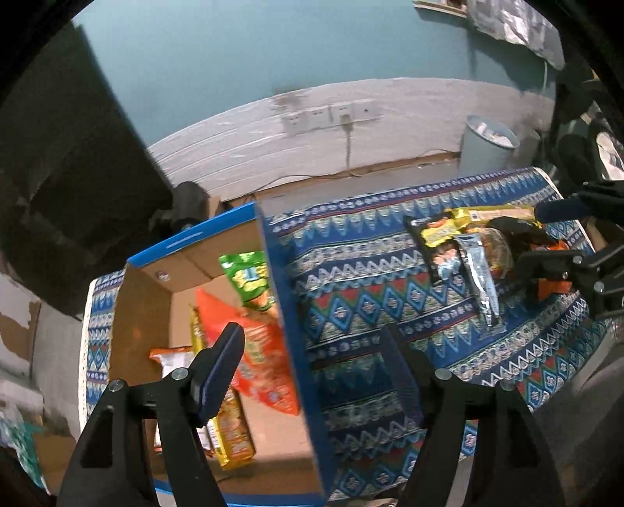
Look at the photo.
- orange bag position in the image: x=265, y=359
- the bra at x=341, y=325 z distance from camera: not visible
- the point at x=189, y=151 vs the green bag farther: the point at x=189, y=151
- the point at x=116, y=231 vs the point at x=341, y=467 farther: the point at x=116, y=231
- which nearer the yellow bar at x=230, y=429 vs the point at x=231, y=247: the yellow bar at x=230, y=429
